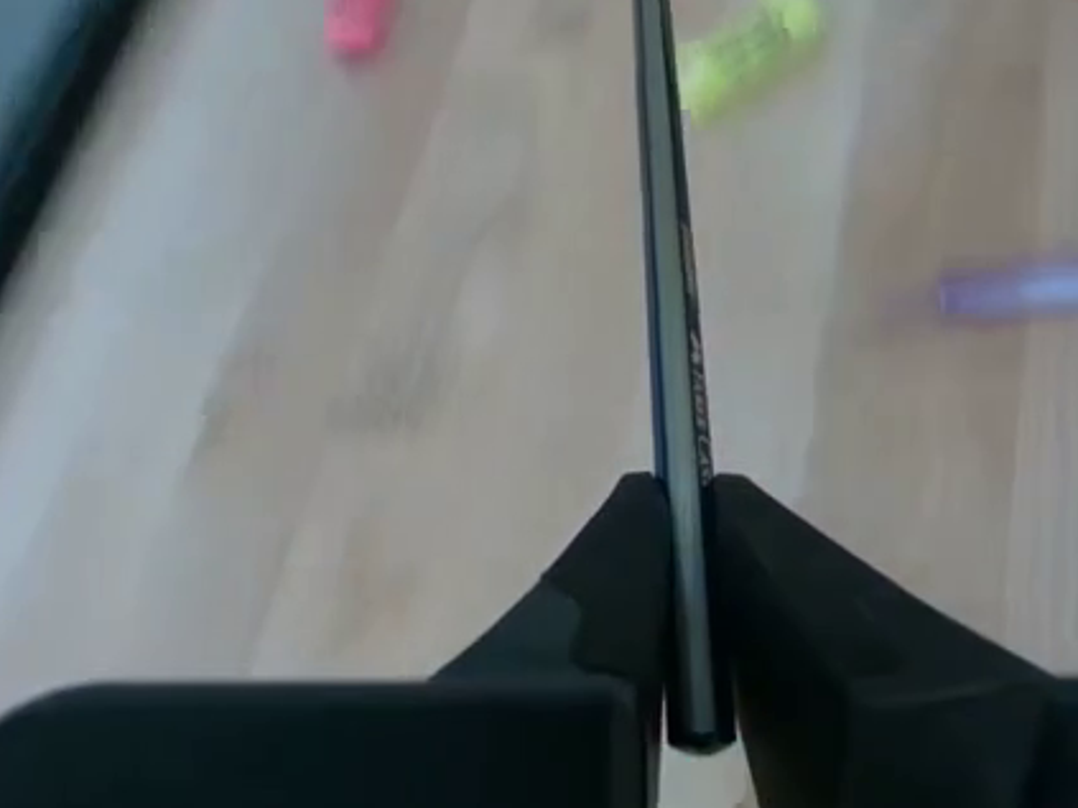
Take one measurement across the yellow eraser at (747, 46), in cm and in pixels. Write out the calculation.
Physical span ≈ 2.4 cm
Opposite edges: (730, 21), (772, 84)
Apparent span = sqrt((772 - 730)^2 + (84 - 21)^2) = 76 px
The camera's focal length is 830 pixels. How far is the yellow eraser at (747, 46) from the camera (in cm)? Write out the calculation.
Depth = focal length * physical span / apparent span = 830 * 2.4 / 76 = 26.2 cm
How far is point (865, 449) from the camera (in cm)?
20.0
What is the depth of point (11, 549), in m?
0.26
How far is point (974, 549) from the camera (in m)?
0.18
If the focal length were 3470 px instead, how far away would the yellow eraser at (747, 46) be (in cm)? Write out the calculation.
Depth = focal length * physical span / apparent span = 3470 * 2.4 / 76 = 109.6 cm
